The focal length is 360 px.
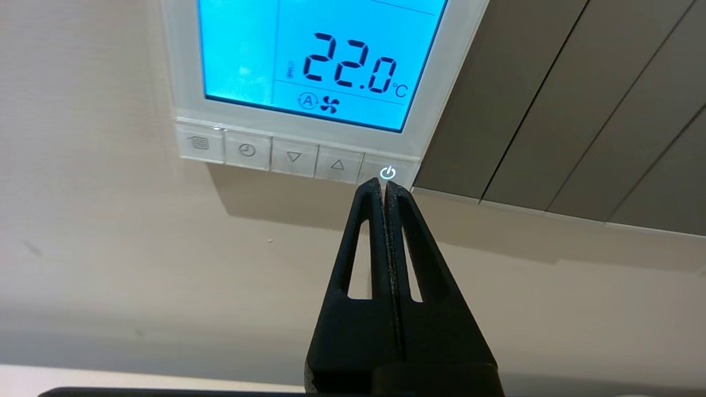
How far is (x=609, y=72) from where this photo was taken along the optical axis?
4.32 inches

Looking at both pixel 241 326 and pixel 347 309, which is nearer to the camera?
pixel 347 309

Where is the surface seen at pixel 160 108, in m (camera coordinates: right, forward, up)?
(-0.072, 0.132, 0.035)

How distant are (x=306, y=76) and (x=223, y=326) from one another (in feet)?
0.624

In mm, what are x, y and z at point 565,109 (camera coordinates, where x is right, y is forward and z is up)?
(70, 117, 31)

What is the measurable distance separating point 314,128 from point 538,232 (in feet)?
0.418

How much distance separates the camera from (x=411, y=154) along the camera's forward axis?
12.5cm

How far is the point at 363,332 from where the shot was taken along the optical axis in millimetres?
74

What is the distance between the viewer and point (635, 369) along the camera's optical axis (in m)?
0.283

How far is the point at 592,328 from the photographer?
0.243m

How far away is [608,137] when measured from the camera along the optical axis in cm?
12.4

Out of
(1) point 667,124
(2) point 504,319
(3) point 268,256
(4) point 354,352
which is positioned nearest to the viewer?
(4) point 354,352

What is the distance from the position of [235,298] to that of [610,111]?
203 millimetres

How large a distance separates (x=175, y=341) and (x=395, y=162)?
21.5cm

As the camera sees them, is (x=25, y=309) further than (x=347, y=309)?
Yes

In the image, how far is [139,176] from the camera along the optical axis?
15.4cm

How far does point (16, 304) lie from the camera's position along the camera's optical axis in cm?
21.6

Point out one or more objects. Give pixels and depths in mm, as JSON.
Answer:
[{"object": "power button", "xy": [387, 172], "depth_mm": 130}, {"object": "thermostat", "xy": [309, 66], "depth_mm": 105}]
